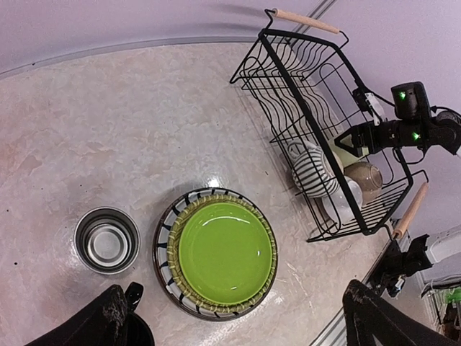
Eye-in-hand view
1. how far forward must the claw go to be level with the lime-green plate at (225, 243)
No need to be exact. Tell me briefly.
I'd say 23 cm.
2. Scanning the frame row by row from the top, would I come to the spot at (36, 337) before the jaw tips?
No.
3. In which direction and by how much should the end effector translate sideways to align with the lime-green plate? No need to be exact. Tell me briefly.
That's 1 cm to the left.
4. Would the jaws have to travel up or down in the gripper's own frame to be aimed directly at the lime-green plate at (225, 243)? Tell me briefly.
You'd move down.
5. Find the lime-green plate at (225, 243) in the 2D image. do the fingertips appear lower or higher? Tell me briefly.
The fingertips are lower in the 2D image.
